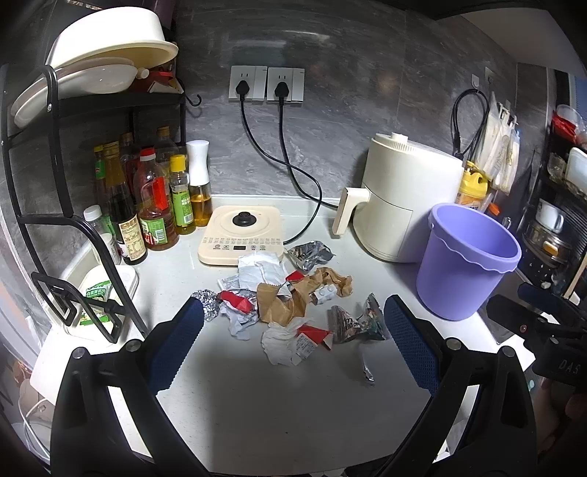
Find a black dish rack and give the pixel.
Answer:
(73, 220)

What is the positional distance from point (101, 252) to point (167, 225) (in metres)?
0.274

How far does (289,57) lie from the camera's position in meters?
0.406

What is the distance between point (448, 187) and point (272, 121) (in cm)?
42.0

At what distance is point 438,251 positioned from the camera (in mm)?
308

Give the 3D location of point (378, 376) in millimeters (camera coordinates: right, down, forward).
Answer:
(117, 192, 249)

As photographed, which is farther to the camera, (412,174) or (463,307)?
(412,174)

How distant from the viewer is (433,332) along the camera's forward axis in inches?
2.82

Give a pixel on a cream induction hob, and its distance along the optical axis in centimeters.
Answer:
(240, 235), 46.8 centimeters

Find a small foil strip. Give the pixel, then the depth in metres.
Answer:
[367,369], 0.256 metres

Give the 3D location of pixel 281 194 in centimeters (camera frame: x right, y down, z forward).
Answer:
(-3.0, -11.1, 60.0)

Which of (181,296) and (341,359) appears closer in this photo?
(341,359)

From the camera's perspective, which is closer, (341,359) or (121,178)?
(341,359)

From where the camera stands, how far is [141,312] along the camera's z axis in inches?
11.67

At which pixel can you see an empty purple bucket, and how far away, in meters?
(466, 257), 0.248 meters

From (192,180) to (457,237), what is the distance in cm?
53.3

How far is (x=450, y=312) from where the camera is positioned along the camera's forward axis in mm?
311

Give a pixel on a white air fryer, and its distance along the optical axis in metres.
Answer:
[404,198], 0.388 metres

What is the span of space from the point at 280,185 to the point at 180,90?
0.359 meters

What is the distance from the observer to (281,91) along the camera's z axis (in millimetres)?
440

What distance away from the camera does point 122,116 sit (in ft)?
1.231

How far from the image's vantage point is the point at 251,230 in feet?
1.598
